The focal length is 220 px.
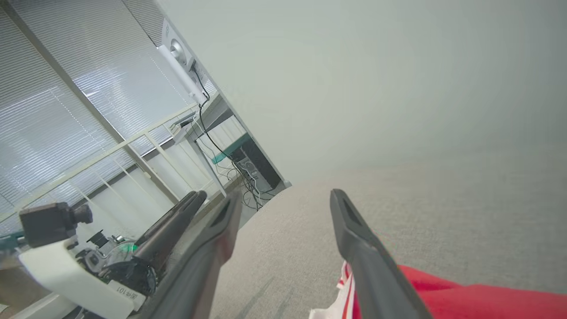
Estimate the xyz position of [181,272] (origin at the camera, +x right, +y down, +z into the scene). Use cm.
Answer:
(-3.1, 3.0, 6.7)

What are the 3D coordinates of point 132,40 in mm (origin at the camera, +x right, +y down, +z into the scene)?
(-1564, -1422, 2209)

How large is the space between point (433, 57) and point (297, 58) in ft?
1.203

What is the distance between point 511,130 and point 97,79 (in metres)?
2.921

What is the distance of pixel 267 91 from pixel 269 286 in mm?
692

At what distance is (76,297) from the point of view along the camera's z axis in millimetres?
152

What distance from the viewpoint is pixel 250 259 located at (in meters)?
0.424

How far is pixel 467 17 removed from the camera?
393mm

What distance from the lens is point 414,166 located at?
0.352m

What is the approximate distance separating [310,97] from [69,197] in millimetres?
2388

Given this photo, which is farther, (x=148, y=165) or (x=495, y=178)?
(x=148, y=165)

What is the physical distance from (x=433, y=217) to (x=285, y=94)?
653 millimetres

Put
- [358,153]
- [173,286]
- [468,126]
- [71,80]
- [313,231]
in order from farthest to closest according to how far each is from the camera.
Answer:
[71,80]
[358,153]
[468,126]
[313,231]
[173,286]

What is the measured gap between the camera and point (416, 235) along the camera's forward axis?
0.760ft

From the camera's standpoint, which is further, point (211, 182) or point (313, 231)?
point (211, 182)

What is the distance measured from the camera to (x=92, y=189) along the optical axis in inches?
79.28

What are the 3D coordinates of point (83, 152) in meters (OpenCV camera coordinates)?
(-1.859, -0.233, 1.991)

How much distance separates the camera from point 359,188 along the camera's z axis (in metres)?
0.394

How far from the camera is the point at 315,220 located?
399 millimetres

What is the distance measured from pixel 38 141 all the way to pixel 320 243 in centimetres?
269.4

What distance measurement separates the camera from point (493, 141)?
47.6 cm

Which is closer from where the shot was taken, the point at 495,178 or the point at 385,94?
the point at 495,178

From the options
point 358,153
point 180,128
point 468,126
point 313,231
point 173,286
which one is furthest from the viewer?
point 180,128
